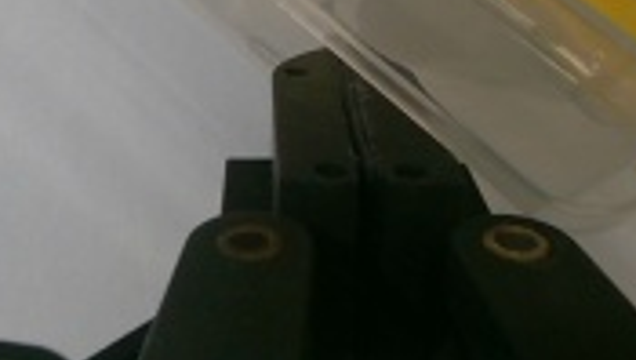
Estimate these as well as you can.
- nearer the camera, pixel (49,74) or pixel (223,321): Pixel (223,321)
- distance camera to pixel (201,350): 0.06 metres
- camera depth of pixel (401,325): 0.08 metres
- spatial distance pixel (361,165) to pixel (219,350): 0.03 metres
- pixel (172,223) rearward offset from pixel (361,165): 0.08 metres
